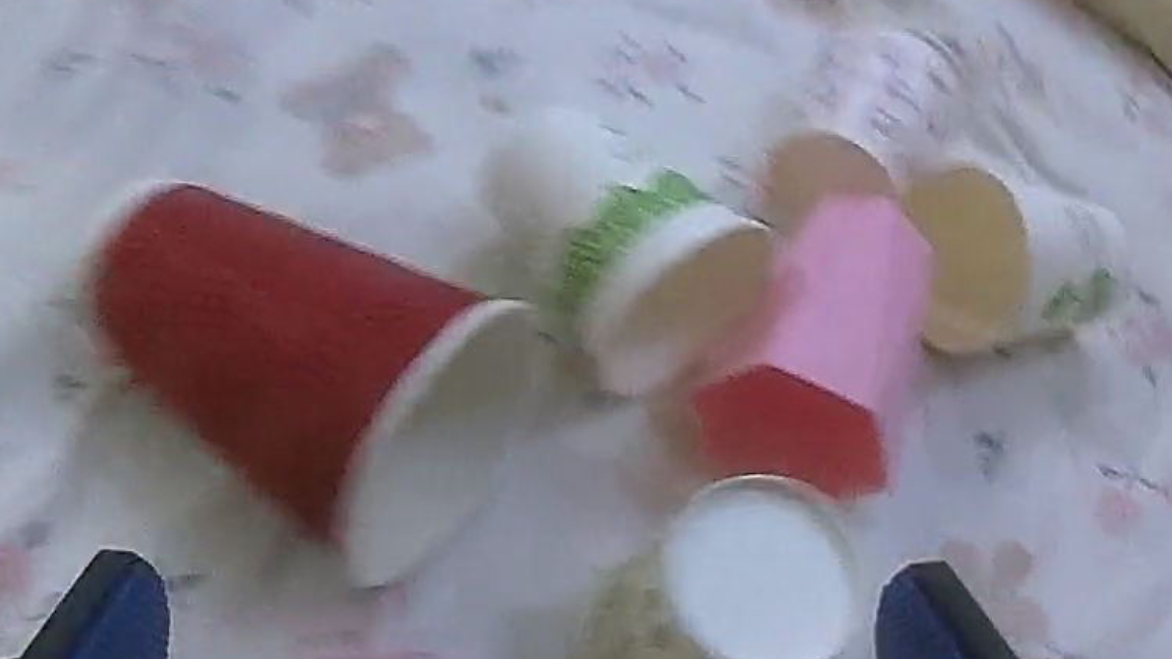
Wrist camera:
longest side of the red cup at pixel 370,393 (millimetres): 132
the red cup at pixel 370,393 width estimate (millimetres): 71
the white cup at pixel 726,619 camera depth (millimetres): 217
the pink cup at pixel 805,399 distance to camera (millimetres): 273
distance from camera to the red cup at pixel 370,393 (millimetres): 225
